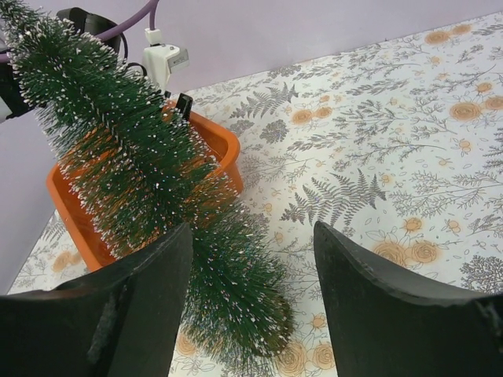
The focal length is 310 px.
1. What's the sideways correction so the jaws line up with the bristly tree near (131,157)? In cm, please. Use signs: + is right.
-8.4
2. How far ahead of the fingertips, in the direction they point, is the bristly tree near (131,157)? In cm, please.
7.5
